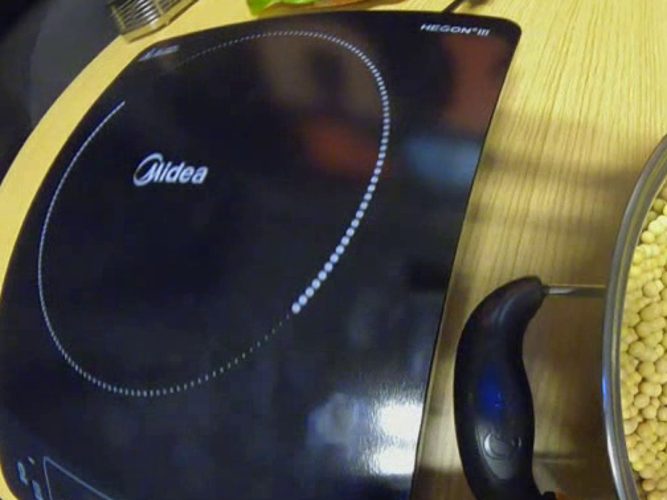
Does the gap between the lens and the spot at (662,128) exceed 400 mm? Return a boolean.
False
Let me know the depth of the spot at (474,425). Answer in mm.
96 mm
Range to the spot at (499,189), in mm?
182 mm
camera to the spot at (433,426) distance pls
Answer in mm.
147 mm
Quick one: the spot at (582,332) nearer the lens than the spot at (316,57)? Return a boolean.
True
Please report the distance between the lens and the spot at (267,196). Answer in mm.
165 mm
